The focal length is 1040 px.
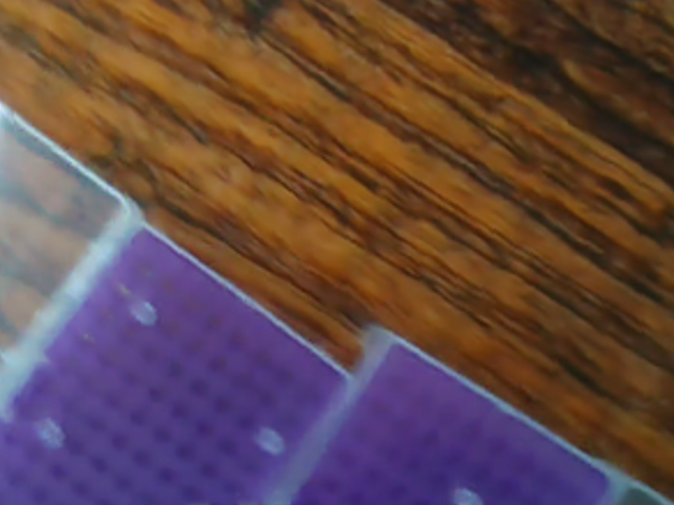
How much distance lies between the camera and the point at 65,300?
344 millimetres

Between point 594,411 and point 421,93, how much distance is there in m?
0.123

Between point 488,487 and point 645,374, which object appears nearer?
point 488,487

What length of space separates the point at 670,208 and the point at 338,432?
0.136 meters

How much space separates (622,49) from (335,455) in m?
0.167

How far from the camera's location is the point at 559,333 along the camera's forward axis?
1.195 feet

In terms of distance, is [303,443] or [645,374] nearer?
[303,443]

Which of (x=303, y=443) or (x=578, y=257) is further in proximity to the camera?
(x=578, y=257)

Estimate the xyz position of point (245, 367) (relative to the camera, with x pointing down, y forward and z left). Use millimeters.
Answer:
(38, 341, 30)

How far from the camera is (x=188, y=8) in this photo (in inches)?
13.72

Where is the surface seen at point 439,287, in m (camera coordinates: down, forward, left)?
(0.012, 0.360, -0.035)

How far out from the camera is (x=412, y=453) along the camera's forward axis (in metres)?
0.342

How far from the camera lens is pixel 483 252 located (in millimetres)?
361

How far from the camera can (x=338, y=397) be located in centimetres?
34.3

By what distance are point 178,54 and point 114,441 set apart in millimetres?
131

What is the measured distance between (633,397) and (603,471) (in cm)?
2.7

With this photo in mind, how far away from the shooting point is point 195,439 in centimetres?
33.7

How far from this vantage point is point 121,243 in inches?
13.54

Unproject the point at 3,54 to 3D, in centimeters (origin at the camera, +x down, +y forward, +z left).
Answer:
(-6.7, 34.3, 11.2)

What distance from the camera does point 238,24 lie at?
35.0 cm

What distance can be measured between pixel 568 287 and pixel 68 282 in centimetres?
17.0
